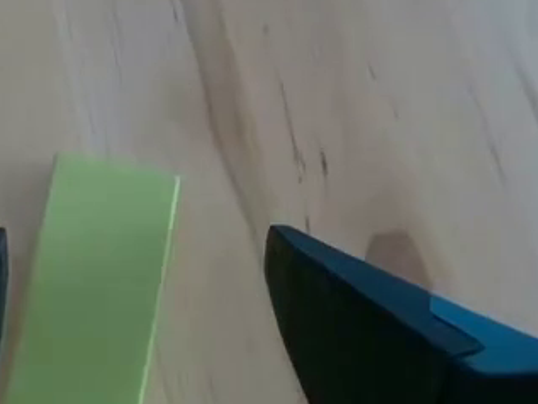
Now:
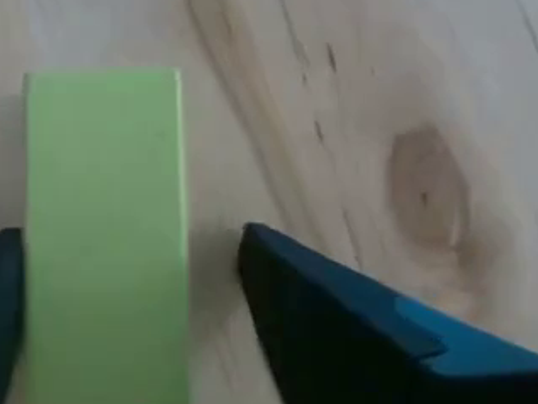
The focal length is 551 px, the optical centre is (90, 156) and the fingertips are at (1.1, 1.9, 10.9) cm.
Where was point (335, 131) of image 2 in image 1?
[321, 226]
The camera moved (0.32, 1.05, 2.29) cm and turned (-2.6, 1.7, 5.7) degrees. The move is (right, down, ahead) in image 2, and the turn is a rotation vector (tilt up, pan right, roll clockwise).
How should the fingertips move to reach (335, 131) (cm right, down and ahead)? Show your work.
Same point in image 1: (321, 226)
Lens distortion: small
Without the rotation = (321, 226) rotated by (2.6, -1.7, -5.7) degrees = (306, 178)
Disparity in y = 178 − 131 = 47 px
Pixels from centre = 178 − 156 = 22 px
Depth = (focal length × move down − pixels from centre × move ahead) / disparity = (551 × 1.05 − 22 × 2.29) / 47 = (578.55 − 50.38) / 47 = 528.17 / 47 = 11.2 cm
Right of the camera = (x − centre x) × depth / focal length = (335 − 90) × 11.2 / 551 = 5.0 cm
Down from the camera = (y − centre y) × depth / focal length = (131 − 156) × 11.2 / 551 = -0.5 cm
From the fingertips = (right, down, depth) − fingertips = (5.0, -0.5, 11.2) − (1.1, 1.9, 10.9) = (3.9, -2.4, 0.3) cm
Is that point where the fingertips would close? no
